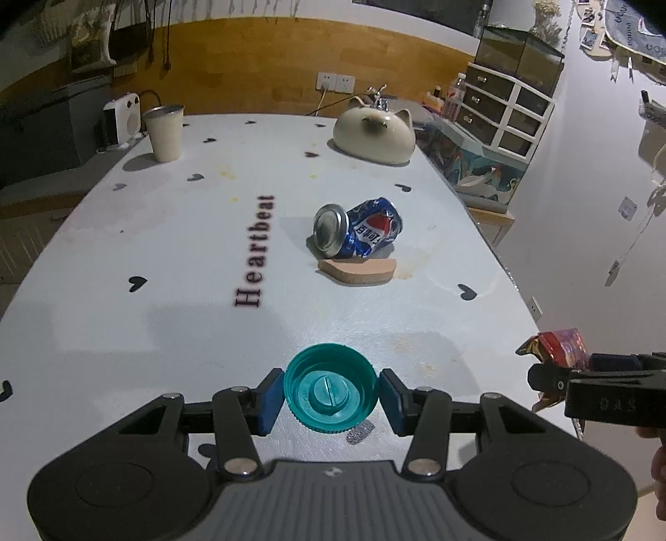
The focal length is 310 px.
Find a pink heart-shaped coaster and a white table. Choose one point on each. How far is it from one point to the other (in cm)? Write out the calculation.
Pink heart-shaped coaster: at (358, 270), depth ≈ 33.6 cm
White table: at (167, 249), depth ≈ 33.8 cm
Difference across the image ≈ 23.3 cm
Depth difference = 33.8 - 33.6 = 0.2 cm
Distance = sqrt(difference across the image^2 + depth difference^2) = sqrt(23.3^2 + 0.2^2) = 23.3 cm
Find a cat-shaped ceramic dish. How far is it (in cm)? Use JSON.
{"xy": [374, 132], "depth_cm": 53.8}
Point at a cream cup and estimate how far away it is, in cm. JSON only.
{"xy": [164, 132], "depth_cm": 44.8}
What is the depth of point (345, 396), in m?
0.14
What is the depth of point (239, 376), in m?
0.25
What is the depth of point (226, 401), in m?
0.09
